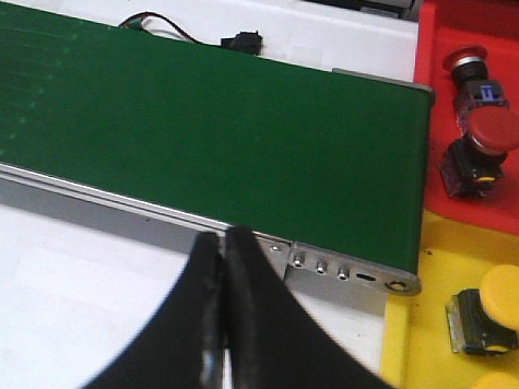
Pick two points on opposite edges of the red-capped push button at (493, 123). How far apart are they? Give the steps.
Physical size ≈ 3.5 cm
Endpoints: (488, 107), (504, 152)
Apparent size = sqrt((504 - 488)^2 + (152 - 107)^2) = 48 px
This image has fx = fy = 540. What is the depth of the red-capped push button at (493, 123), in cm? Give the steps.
Depth = focal length * physical size / apparent size = 540 * 3.5 / 48 = 39.4 cm
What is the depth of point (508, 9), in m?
0.507
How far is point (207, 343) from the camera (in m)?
0.073
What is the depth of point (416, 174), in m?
0.368
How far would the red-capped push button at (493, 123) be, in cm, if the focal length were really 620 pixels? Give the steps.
Depth = focal length * physical size / apparent size = 620 * 3.5 / 48 = 45.2 cm
